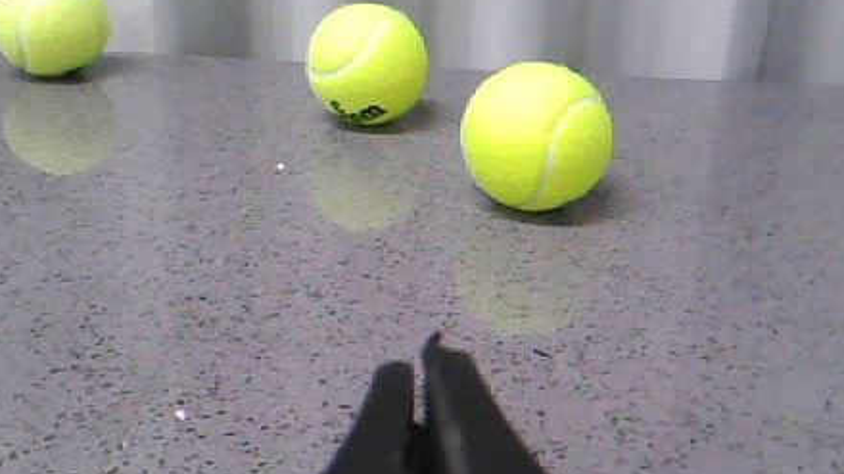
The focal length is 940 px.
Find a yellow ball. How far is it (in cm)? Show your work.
Location: (536, 123)
Opposite edges: (466, 162), (606, 109)
Span in the image = √((606 - 466)² + (162 - 109)²) = 150 px
Real span ≈ 6.4 cm
Depth = focal length · real span / span in the image = 940 · 6.4 / 150 = 40.1 cm
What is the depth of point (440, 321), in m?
0.333
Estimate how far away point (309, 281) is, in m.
0.358
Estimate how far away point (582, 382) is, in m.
0.303
